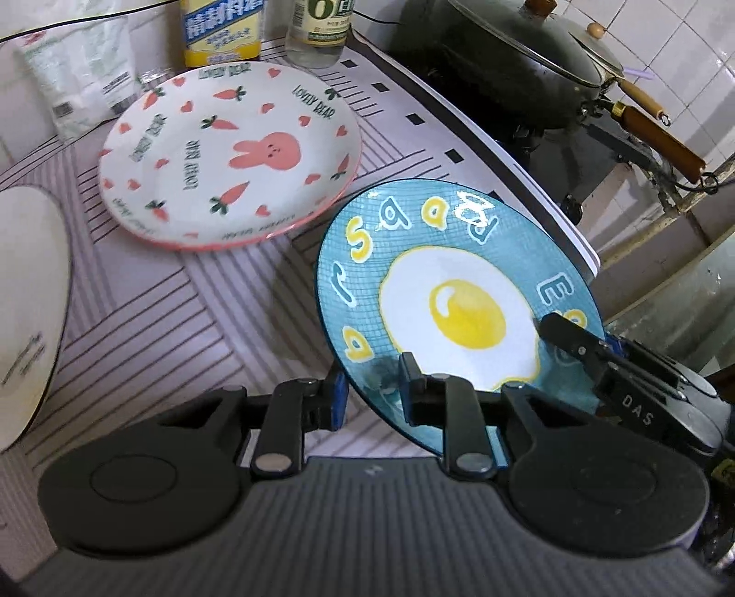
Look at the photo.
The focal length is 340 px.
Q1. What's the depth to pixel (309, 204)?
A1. 22.0 centimeters

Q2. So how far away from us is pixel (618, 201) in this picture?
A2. 81.5 centimeters

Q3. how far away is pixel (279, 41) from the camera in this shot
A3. 31.1 centimeters

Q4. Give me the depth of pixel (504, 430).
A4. 8.6 centimeters

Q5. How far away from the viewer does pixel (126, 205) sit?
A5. 17.5 centimeters

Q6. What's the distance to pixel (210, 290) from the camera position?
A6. 19.6 centimeters

